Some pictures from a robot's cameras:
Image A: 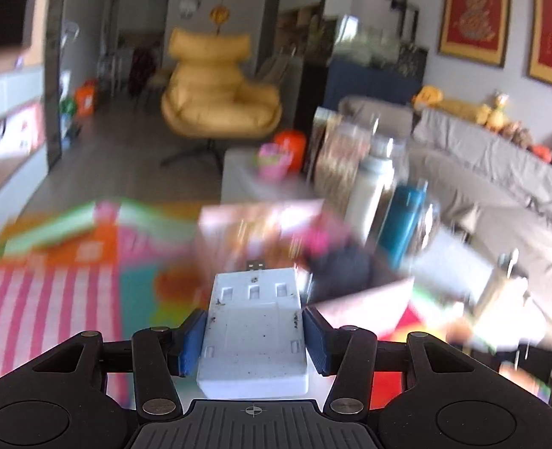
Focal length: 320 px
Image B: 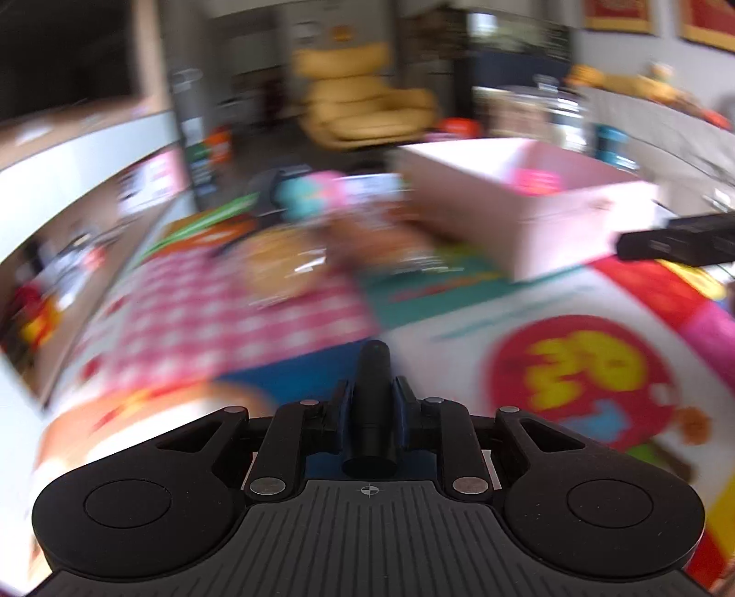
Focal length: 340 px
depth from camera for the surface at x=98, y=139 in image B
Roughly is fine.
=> 848mm.
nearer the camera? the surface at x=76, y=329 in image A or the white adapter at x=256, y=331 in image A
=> The white adapter at x=256, y=331 in image A.
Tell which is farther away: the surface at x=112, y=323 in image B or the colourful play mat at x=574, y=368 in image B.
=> The surface at x=112, y=323 in image B.
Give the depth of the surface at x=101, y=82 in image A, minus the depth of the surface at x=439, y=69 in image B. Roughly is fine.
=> 911mm.
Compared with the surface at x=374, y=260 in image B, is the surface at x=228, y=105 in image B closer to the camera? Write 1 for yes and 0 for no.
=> 0
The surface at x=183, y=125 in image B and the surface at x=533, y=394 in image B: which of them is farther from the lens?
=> The surface at x=183, y=125 in image B.
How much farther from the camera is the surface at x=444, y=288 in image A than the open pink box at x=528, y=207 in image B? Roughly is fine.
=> 446mm.
